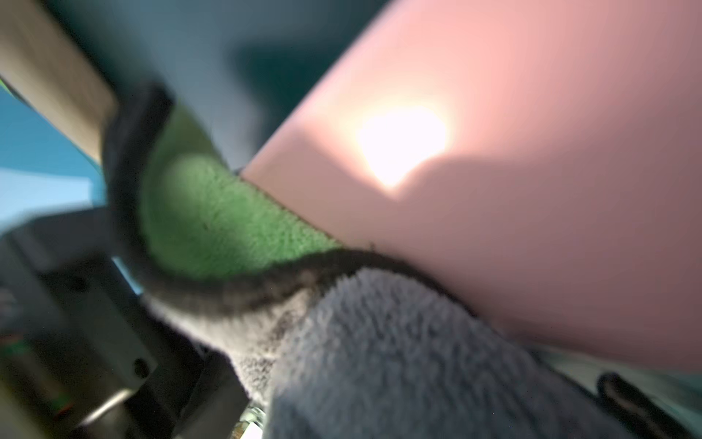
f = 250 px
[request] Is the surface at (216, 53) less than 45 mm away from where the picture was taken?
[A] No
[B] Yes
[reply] [A] No
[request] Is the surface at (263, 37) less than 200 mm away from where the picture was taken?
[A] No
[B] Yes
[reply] [B] Yes
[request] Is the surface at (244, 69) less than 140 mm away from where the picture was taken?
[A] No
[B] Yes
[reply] [B] Yes
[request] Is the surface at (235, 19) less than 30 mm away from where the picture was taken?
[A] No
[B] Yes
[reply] [A] No
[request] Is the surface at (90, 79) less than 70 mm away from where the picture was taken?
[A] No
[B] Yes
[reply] [A] No
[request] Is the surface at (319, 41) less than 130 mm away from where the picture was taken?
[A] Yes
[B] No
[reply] [A] Yes
